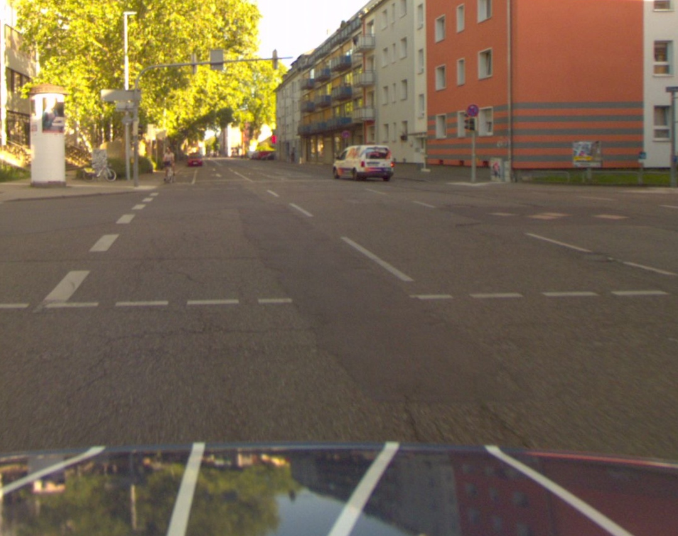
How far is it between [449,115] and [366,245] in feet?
81.0

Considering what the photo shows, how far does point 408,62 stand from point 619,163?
15134 mm

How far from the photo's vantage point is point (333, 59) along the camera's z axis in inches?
2103

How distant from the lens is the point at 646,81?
88.8 ft

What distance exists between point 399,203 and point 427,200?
1.33 m

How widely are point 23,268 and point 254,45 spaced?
26994 mm

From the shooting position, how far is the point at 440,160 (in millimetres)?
34249

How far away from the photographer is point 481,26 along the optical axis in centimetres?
2839

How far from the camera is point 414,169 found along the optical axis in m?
38.6

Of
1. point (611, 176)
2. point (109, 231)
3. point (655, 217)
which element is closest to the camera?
point (109, 231)

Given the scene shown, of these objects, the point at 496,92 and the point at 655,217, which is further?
the point at 496,92

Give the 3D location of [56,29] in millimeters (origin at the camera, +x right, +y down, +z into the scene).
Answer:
(-16771, -14073, 29913)

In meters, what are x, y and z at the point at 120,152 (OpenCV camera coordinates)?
(-13.88, -7.15, 34.02)

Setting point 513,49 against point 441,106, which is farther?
point 441,106

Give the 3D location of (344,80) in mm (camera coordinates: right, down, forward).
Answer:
(548, -17828, 54240)

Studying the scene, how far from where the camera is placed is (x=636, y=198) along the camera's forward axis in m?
20.5

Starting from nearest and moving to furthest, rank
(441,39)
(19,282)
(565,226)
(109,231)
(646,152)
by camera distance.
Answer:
(19,282) → (109,231) → (565,226) → (646,152) → (441,39)

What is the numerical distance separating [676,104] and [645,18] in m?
3.87

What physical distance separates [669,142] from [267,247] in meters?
24.3

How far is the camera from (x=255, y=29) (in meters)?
28.5

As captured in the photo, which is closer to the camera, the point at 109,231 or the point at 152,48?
the point at 109,231

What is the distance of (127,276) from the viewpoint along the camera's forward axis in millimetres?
7007

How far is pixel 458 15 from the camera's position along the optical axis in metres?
30.5
